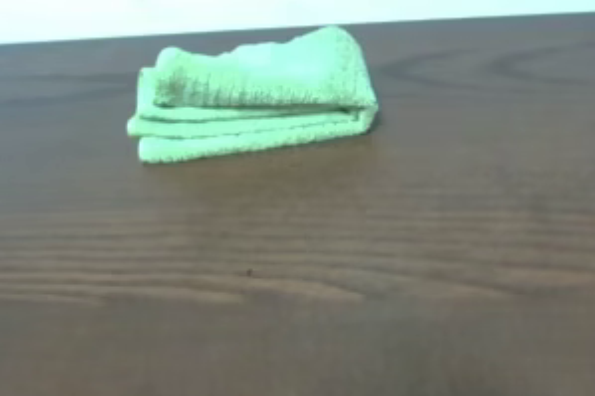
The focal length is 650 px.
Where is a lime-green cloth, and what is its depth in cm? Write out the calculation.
Position in the image: (271, 94)
Opposite edges: (135, 109), (370, 78)
Span in the image = sqrt((370 - 135)^2 + (109 - 78)^2) = 237 px
Actual span ≈ 15.5 cm
Depth = focal length * actual span / span in the image = 650 * 15.5 / 237 = 42.5 cm
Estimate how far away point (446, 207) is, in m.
0.375
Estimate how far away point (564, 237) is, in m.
0.348
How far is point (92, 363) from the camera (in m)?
0.305
